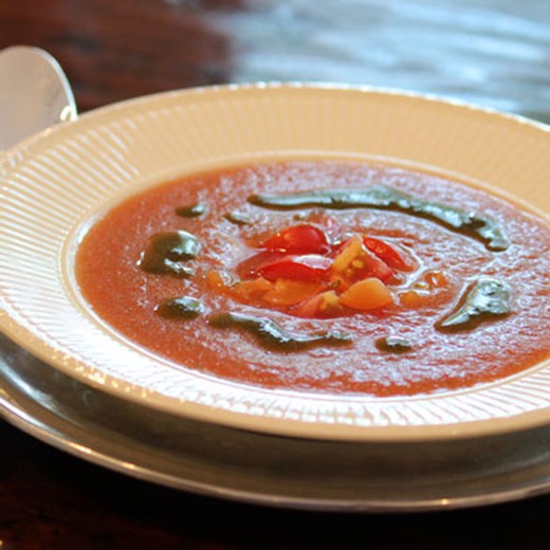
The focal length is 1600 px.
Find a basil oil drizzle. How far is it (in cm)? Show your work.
Location: (397, 204)
Endpoints: (251, 196), (502, 227)
Apparent size = √((502 − 251)² + (227 − 196)²) = 253 px
Real size ≈ 8.1 cm
Depth = focal length × real size ÷ apparent size = 1600 × 8.1 ÷ 253 = 51.2 cm
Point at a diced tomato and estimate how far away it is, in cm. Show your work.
Location: (296, 268)
Endpoints: (256, 271), (331, 264)
Apparent size = √((331 − 256)² + (271 − 264)²) = 75 px
Real size ≈ 2.1 cm
Depth = focal length × real size ÷ apparent size = 1600 × 2.1 ÷ 75 = 44.8 cm
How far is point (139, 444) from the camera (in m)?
0.37
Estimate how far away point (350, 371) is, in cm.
40.9
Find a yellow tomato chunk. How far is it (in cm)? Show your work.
Location: (367, 295)
Endpoints: (340, 298), (390, 293)
Apparent size = √((390 − 340)² + (298 − 293)²) = 50 px
Real size ≈ 1.4 cm
Depth = focal length × real size ÷ apparent size = 1600 × 1.4 ÷ 50 = 44.8 cm
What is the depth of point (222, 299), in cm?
44.4
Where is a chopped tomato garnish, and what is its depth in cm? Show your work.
Location: (322, 274)
Endpoints: (237, 274), (438, 276)
Apparent size = √((438 − 237)² + (276 − 274)²) = 201 px
Real size ≈ 5.7 cm
Depth = focal length × real size ÷ apparent size = 1600 × 5.7 ÷ 201 = 45.4 cm
